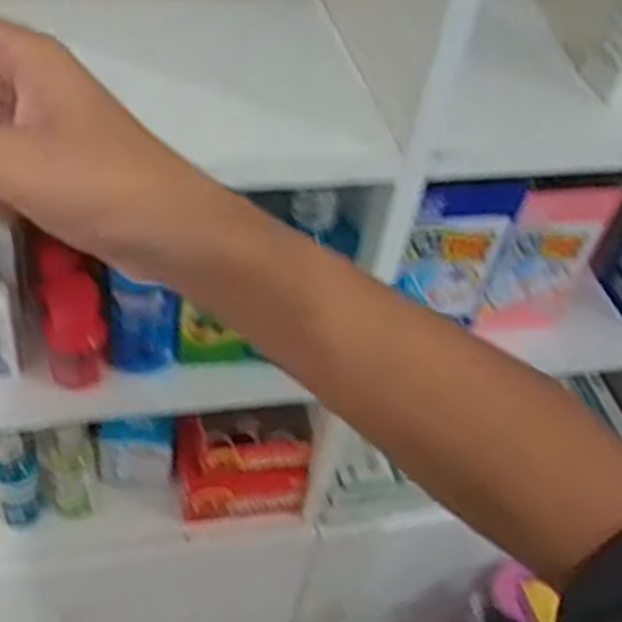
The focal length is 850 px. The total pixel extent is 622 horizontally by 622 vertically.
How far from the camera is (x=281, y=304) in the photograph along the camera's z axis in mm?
280

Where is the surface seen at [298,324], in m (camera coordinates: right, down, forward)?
(-0.005, 0.005, 0.287)

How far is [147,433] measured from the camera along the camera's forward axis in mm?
799

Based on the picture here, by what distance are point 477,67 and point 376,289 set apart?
0.845ft

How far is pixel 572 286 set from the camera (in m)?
0.736

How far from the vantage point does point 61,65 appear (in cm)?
26.8

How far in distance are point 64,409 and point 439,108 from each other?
35.9 centimetres

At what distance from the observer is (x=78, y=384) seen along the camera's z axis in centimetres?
63.9

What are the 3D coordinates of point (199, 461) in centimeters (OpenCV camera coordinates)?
(-10.4, 13.9, 77.3)

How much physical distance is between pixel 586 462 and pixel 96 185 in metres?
0.207

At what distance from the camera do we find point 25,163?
0.815 feet

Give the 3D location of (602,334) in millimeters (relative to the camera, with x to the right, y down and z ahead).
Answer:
(257, 23, 791)

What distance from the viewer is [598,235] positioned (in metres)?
0.688

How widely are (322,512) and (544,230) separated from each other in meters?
0.346

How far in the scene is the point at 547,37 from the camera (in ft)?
2.133

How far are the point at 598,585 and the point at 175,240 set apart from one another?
0.205 metres

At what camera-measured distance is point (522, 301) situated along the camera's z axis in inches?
28.79
